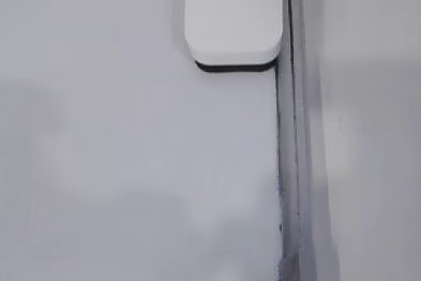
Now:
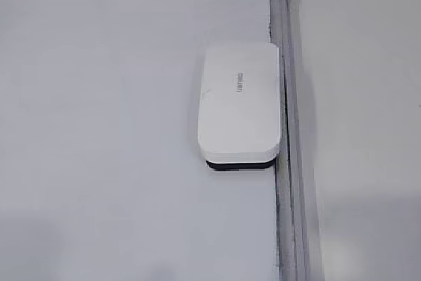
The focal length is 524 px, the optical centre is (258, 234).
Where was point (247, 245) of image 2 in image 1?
[244, 164]
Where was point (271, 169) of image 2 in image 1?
[271, 71]
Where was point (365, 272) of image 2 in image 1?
[375, 196]
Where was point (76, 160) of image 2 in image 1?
[44, 59]
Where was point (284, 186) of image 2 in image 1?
[286, 91]
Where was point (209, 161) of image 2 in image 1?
[199, 62]
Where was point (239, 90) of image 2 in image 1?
out of view
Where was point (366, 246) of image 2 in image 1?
[378, 164]
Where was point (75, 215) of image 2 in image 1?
[47, 127]
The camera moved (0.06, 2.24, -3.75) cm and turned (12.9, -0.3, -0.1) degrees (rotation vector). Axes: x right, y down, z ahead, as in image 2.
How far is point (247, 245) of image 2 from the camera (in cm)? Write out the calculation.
In image 1: (244, 164)
Lens distortion: small
Corrected for the turn = (244, 164) rotated by (-12.9, 0.3, 0.1) degrees = (247, 283)
Disparity in y = 283 - 245 = 38 px
Pixels from centre = 283 - 234 = 49 px
Depth = (focal length · move down - pixels from centre · move ahead) / disparity = (524 · 2.24 - 49 · (-3.75)) / 38 = (1173.76 - (-183.75)) / 38 = 1357.51 / 38 = 35.7 cm
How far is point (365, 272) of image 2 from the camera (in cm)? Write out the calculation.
In image 1: (375, 196)
Lens distortion: small
Corrected for the turn = (375, 196) rotated by (-12.9, 0.3, 0.1) degrees = (379, 315)
Disparity in y = 315 - 272 = 43 px
Pixels from centre = 315 - 234 = 81 px
Depth = (focal length · move down - pixels from centre · move ahead) / disparity = (524 · 2.24 - 81 · (-3.75)) / 43 = (1173.76 - (-303.75)) / 43 = 1477.51 / 43 = 34.4 cm
